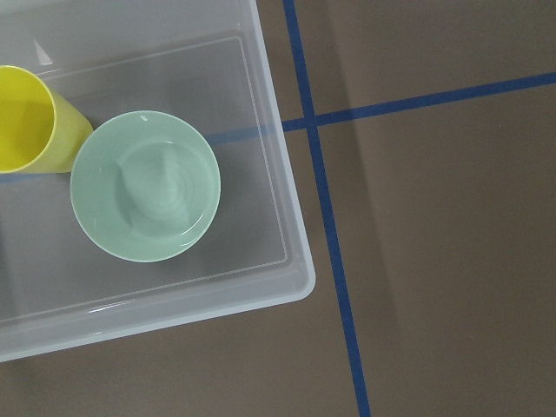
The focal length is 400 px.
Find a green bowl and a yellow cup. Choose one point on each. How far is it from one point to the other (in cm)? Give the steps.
Green bowl: pixel (144, 185), depth ≈ 36.1 cm
Yellow cup: pixel (25, 121), depth ≈ 33.9 cm
Difference in the image plane ≈ 10.7 cm
Depth difference = 36.1 − 33.9 = 2.2 cm
Distance = √(difference in the image plane² + depth difference²) = √(10.7² + 2.2²) = 10.9 cm
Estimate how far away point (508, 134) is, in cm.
36.0
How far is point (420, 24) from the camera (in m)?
0.36
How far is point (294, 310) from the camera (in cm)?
35.7
